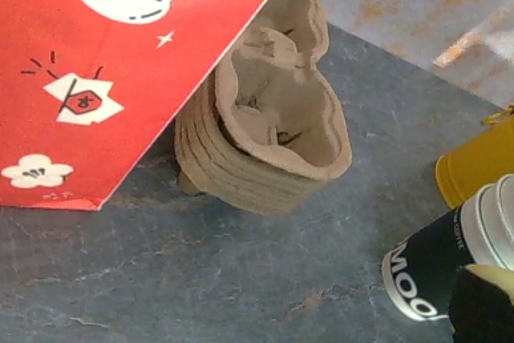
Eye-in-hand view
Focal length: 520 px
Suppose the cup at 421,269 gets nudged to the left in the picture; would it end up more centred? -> yes
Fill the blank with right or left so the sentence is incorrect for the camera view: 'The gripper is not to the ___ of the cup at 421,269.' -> left
